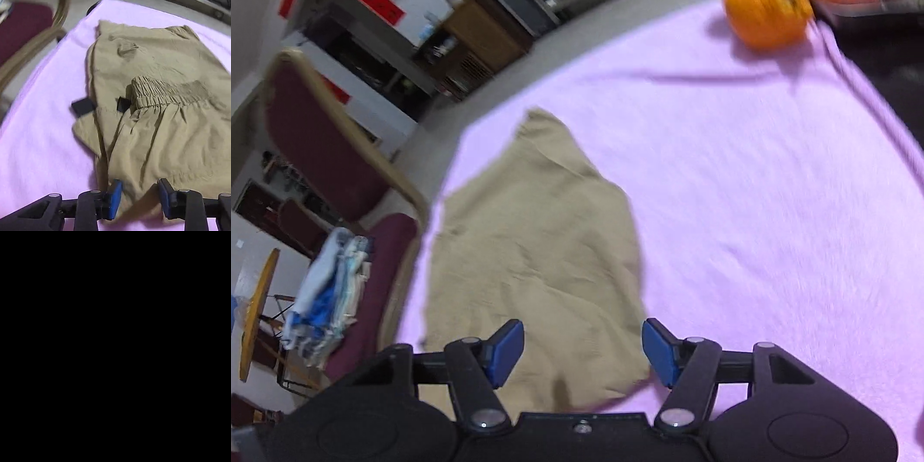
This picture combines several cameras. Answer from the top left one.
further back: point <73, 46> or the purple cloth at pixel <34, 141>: Point <73, 46>
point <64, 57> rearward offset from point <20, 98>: 0.07 m
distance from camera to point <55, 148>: 0.21 m
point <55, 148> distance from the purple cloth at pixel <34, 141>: 0.03 m
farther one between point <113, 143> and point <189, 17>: Point <189, 17>
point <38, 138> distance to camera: 0.21 m
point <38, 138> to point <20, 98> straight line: 0.07 m
